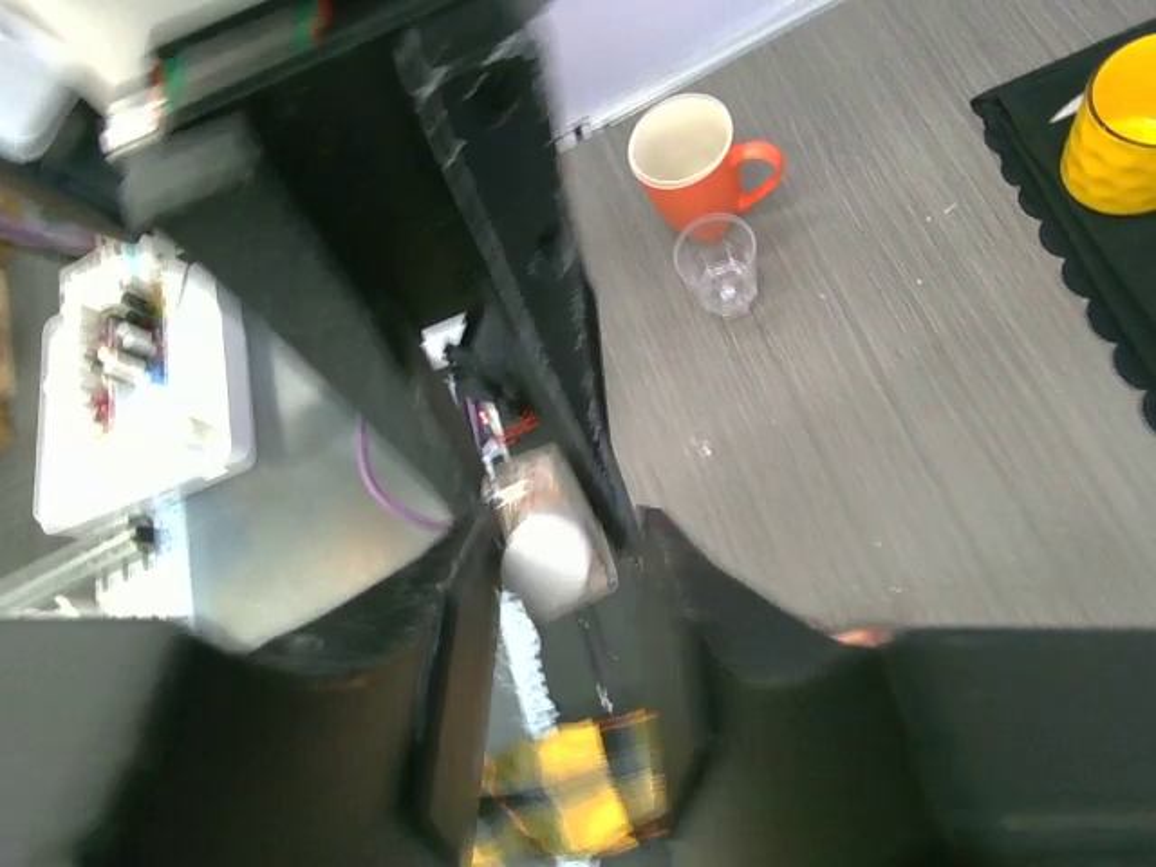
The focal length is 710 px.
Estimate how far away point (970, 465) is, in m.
0.501
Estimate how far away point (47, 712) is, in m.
0.035
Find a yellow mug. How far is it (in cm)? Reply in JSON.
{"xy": [1109, 152], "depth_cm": 45.6}
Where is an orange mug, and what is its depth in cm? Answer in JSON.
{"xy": [683, 154], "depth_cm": 57.6}
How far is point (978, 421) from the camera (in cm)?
50.7
